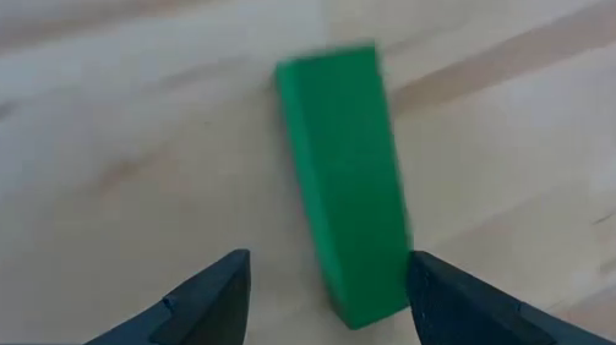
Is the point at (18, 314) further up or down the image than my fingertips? Down.
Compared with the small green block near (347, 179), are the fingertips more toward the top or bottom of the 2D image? Bottom.
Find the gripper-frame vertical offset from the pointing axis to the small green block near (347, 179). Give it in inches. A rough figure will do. Up by 1 in.
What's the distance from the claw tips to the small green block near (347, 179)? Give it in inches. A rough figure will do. About 1 in.
